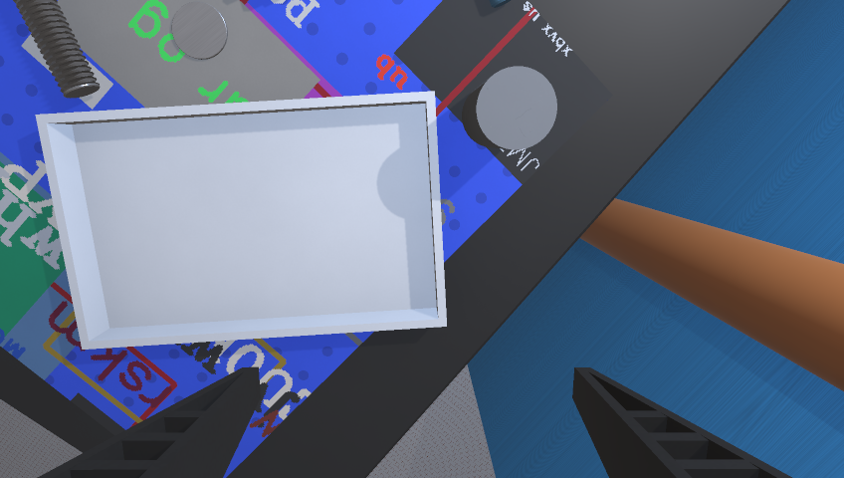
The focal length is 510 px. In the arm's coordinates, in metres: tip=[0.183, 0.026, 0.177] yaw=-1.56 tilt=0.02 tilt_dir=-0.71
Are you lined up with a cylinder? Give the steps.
Cylinder: pixel (511, 110)
Spot straight below the gripper: (413, 242)
Gap right in the picture: about 0.037 m
Gap up in the picture: about 0.063 m
Picture right, in the arm's axes = (cos(yaw), sin(yaw)) = (cos(-1.56), sin(-1.56)) = (0.011, -1.000)
Picture up, in the arm's axes = (-sin(yaw), cos(yaw)) = (1.000, 0.011)
Move = gap right * picture right + gap up * picture up = 0.037 * (0.011, -1.000) + 0.063 * (1.000, 0.011) = (0.063, -0.036) m
Goal = tip + move = (0.183, 0.026) + (0.063, -0.036) = (0.246, -0.010) m
Distance to move = sqrt(0.063^2 + (-0.036)^2) = 0.073 m
Lined up (within 0.02 m)? 0.073 >= 0.02, so no
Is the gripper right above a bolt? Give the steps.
Bolt: pixel (58, 47)
Spot straight below the gripper: (413, 242)
Gap right in the picture: about -0.157 m
Gap up in the picture: about 0.090 m
Picture right, in the arm's axes = (cos(yaw), sin(yaw)) = (cos(-1.56), sin(-1.56)) = (0.011, -1.000)
Picture up, in the arm's axes = (-sin(yaw), cos(yaw)) = (1.000, 0.011)
Move = gap right * picture right + gap up * picture up = -0.157 * (0.011, -1.000) + 0.090 * (1.000, 0.011) = (0.088, 0.158) m
Goal = tip + move = (0.183, 0.026) + (0.088, 0.158) = (0.271, 0.184) m
Distance to move = sqrt(0.088^2 + 0.158^2) = 0.181 m
Lined up (within 0.02 m)? 0.181 >= 0.02, so no
